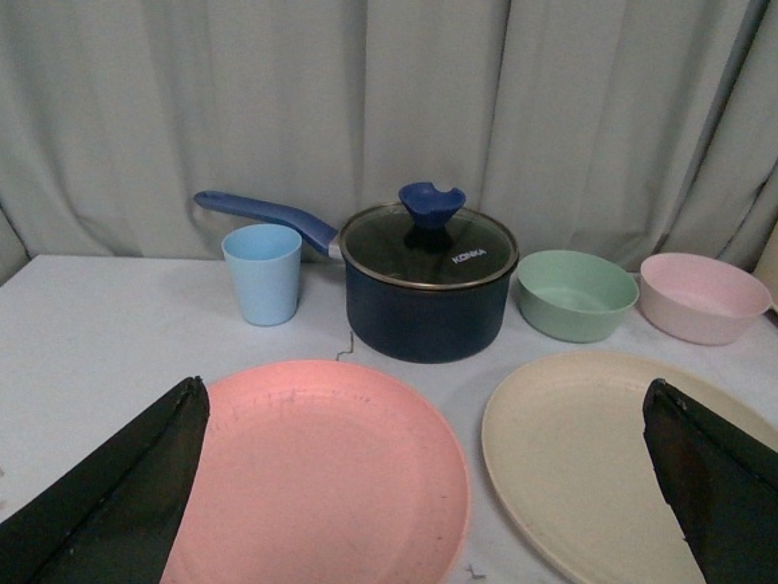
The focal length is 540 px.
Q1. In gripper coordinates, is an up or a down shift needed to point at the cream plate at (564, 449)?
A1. Down

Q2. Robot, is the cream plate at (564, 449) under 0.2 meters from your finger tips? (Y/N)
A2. N

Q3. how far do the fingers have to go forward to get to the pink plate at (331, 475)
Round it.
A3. Approximately 0.18 meters

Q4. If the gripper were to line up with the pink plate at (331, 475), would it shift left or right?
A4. Left

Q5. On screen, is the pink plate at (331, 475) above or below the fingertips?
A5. Below

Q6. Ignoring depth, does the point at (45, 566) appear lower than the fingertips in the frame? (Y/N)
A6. Y

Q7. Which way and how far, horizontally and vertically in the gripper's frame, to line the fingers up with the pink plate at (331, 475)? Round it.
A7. 0.03 meters to the left, 0.25 meters down

